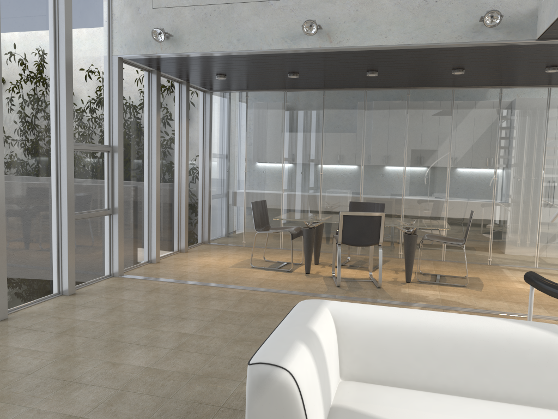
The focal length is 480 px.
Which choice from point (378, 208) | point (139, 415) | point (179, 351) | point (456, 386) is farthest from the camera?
point (378, 208)

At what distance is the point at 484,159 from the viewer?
289 inches

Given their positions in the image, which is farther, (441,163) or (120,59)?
(441,163)

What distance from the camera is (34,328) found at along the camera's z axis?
414 cm

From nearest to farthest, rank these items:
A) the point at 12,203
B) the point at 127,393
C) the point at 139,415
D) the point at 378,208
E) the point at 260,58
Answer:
the point at 139,415, the point at 127,393, the point at 12,203, the point at 260,58, the point at 378,208

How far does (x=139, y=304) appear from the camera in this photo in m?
4.90

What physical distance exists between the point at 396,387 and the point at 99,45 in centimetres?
503

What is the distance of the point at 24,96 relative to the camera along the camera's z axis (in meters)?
4.59

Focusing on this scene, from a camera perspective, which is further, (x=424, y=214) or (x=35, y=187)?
(x=424, y=214)

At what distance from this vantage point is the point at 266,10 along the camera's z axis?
526 centimetres

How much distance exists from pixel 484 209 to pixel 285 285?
3.55 m

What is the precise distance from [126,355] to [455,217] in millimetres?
5616

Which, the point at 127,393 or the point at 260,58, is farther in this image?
the point at 260,58

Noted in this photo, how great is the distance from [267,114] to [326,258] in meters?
2.61

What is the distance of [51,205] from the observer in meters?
5.00

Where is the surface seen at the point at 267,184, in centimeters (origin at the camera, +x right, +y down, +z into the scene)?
(-20, -44, 830)

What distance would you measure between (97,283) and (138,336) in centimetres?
197

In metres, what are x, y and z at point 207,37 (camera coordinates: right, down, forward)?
(-0.81, -1.94, 5.46)

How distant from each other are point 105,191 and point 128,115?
1070mm

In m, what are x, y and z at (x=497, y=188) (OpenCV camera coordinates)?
(3.31, -0.32, 7.31)

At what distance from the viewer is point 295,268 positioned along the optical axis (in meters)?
6.84

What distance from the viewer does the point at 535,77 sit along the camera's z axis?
6.40m

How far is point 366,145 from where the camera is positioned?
7823 mm
